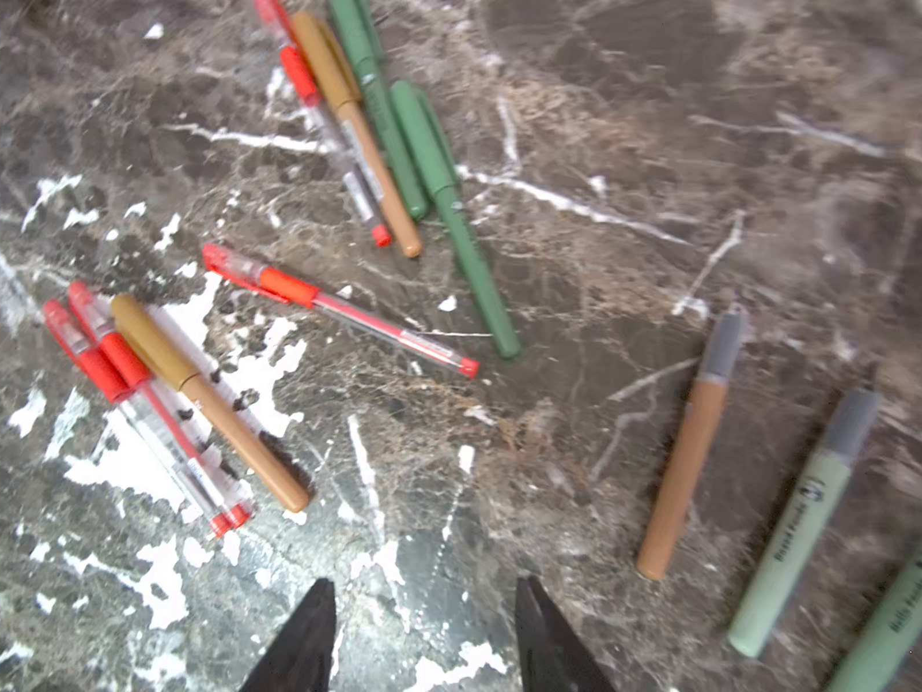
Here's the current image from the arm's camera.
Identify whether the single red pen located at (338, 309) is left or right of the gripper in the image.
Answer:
The answer is left.
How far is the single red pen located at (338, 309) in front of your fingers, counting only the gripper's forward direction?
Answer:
4.5 in ahead.
